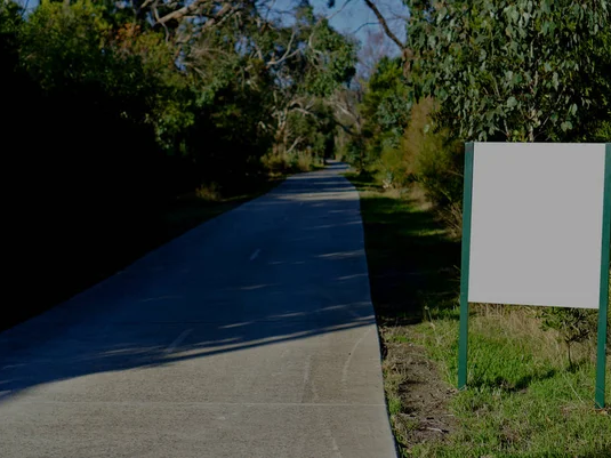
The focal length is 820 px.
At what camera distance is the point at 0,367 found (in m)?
7.88

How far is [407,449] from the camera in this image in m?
5.75

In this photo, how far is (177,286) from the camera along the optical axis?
12.5 m

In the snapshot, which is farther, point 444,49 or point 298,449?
point 444,49

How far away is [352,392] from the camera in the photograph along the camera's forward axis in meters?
7.08

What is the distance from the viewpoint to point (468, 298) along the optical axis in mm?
7005

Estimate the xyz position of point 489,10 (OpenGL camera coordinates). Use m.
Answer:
(2.00, 2.38, -8.93)

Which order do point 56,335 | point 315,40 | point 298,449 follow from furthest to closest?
point 315,40 → point 56,335 → point 298,449

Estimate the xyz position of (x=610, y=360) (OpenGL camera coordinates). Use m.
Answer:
(2.92, -1.26, -7.83)

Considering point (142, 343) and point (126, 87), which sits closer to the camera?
point (142, 343)

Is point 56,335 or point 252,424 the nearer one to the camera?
point 252,424

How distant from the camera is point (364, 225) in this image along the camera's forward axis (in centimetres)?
2188

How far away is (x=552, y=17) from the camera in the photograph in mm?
8878

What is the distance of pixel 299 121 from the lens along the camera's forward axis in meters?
76.5

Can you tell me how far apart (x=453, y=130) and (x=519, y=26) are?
3293 millimetres

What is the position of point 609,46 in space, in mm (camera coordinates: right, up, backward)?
(3642, 2191, -9818)

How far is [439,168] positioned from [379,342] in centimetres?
1384

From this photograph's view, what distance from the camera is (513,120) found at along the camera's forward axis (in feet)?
34.2

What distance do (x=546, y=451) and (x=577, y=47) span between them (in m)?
5.46

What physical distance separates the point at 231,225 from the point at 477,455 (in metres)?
16.8

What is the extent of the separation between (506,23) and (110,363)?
5.58 meters

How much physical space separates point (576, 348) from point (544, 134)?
368cm

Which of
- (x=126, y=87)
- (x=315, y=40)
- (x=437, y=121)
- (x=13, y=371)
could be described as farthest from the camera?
(x=315, y=40)
